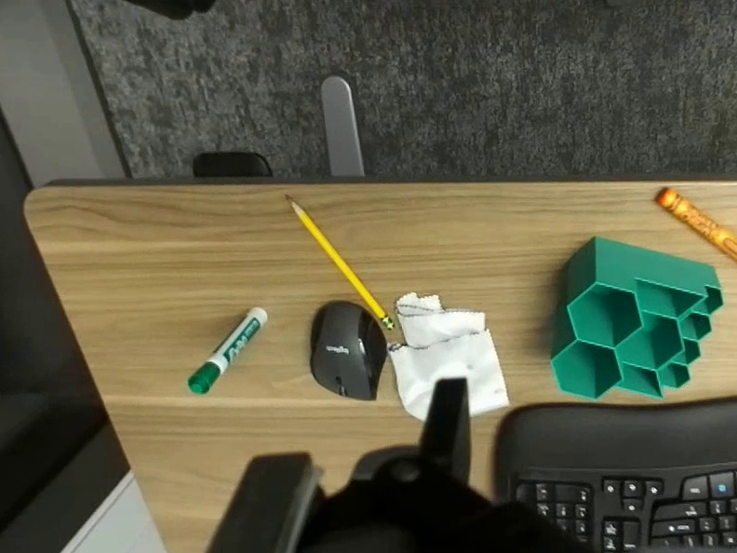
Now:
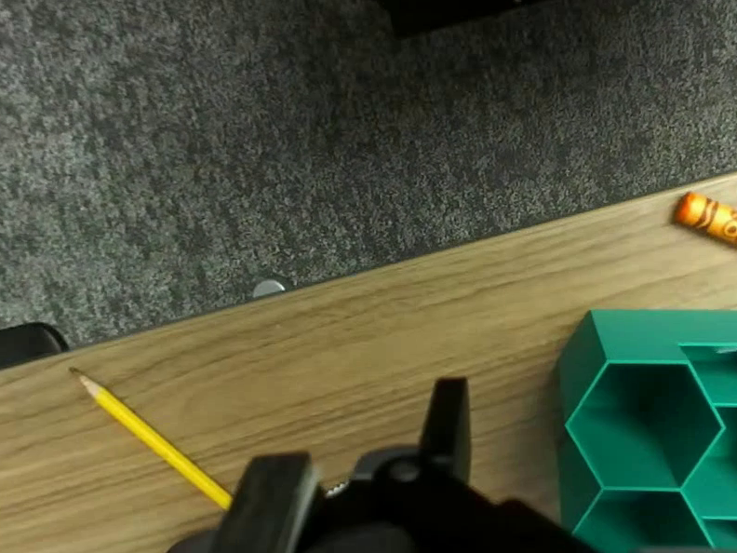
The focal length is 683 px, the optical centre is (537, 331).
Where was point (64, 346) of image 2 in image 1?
[271, 172]
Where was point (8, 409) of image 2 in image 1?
[243, 208]
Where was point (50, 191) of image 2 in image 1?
out of view
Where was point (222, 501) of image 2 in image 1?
[360, 289]
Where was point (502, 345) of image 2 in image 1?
[540, 243]
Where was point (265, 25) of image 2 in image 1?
out of view
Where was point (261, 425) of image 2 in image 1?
[390, 253]
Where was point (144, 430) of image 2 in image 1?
[322, 240]
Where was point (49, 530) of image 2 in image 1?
[252, 280]
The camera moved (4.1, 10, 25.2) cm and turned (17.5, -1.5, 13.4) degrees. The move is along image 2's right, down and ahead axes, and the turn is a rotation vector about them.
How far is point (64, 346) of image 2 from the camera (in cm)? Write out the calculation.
Match in image 1: (271, 172)
Lens distortion: small
Corrected for the turn = (271, 172) rotated by (-17.5, 1.5, -13.4) degrees = (289, 445)
Disparity in x = 289 − 64 = 225 px
Pixels from centre = 289 − 537 = -248 px
Depth = (focal length × move right − pixels from centre × move ahead) / disparity = (683 × 4.1 − (-248) × 25.2) / 225 = (2800.3 − (-6249.6)) / 225 = 9049.9 / 225 = 40.2 cm
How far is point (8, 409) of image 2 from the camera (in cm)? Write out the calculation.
Match in image 1: (243, 208)
Lens distortion: small
Corrected for the turn = (243, 208) rotated by (-17.5, 1.5, -13.4) degrees = (266, 486)
Disparity in x = 266 − 8 = 258 px
Pixels from centre = 266 − 537 = -271 px
Depth = (focal length × move right − pixels from centre × move ahead) / disparity = (683 × 4.1 − (-271) × 25.2) / 258 = (2800.3 − (-6829.2)) / 258 = 9629.5 / 258 = 37.3 cm
